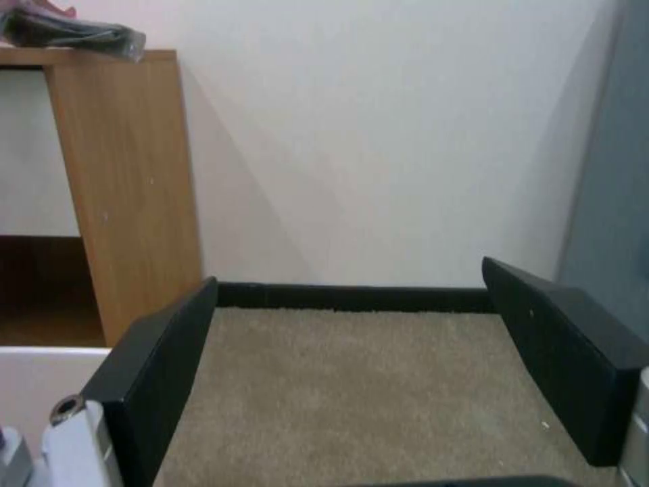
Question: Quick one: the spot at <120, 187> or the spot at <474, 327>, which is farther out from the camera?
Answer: The spot at <474, 327> is farther.

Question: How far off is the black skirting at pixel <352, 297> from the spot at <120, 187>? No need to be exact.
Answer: Roughly 52 cm.

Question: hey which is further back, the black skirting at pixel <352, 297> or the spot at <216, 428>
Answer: The black skirting at pixel <352, 297> is the more distant one.

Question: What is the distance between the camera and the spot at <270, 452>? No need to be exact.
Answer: About 54 cm.

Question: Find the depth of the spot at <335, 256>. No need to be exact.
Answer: 78 cm, roughly.

